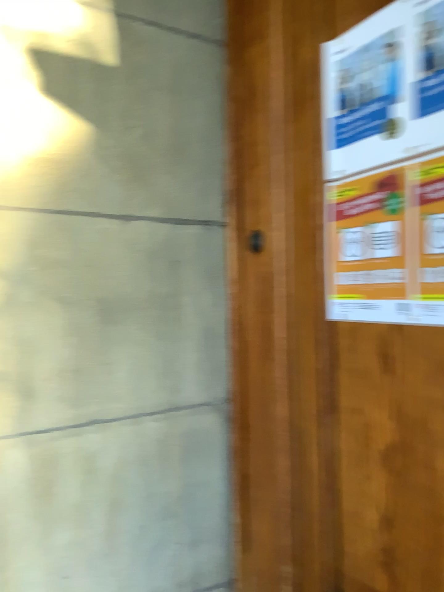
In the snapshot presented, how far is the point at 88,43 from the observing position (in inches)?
46.6

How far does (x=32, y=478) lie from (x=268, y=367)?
24.8 inches

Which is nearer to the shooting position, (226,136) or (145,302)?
(145,302)

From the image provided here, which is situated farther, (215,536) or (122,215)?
(215,536)

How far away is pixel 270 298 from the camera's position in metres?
1.29

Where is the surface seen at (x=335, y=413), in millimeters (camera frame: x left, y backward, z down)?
(-249, -1070, 271)

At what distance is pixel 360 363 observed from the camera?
39.9 inches

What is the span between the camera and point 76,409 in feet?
3.83

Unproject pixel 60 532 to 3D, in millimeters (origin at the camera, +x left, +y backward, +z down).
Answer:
(375, -1143, 565)

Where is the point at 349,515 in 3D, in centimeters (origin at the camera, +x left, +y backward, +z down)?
(-27, -104, 48)

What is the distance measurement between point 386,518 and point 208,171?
948 millimetres

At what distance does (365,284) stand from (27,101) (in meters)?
0.85

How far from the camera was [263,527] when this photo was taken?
1336 mm

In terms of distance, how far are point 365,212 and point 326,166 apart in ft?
0.52

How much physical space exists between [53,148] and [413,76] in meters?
0.78

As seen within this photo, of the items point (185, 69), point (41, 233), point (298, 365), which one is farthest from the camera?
point (185, 69)

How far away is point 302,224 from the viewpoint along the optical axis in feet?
3.89

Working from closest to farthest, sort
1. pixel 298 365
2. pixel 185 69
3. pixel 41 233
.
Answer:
pixel 41 233 < pixel 298 365 < pixel 185 69

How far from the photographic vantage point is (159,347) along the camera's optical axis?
1.28 m

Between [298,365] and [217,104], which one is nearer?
[298,365]

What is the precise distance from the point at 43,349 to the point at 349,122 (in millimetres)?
839

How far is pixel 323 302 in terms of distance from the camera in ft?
3.54

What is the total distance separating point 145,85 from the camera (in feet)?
4.16
